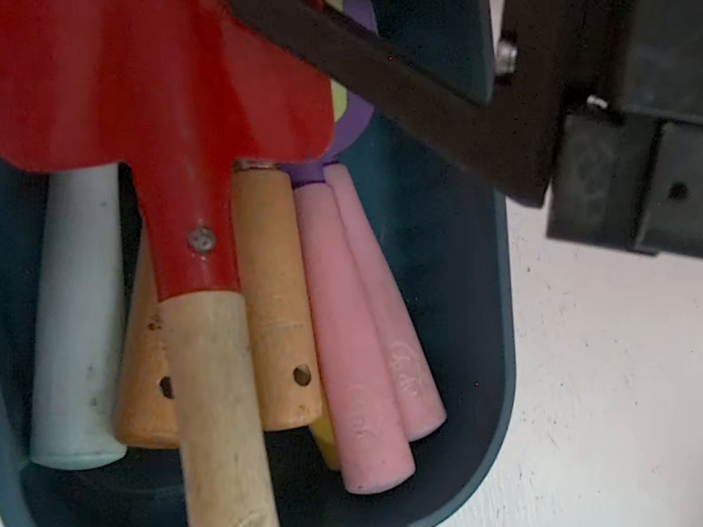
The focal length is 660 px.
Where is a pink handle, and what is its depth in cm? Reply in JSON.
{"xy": [358, 389], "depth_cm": 22.2}
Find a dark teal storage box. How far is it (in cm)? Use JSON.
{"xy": [63, 525], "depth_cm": 17.6}
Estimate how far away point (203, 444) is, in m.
0.132
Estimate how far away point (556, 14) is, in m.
0.107
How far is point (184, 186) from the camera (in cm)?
13.8
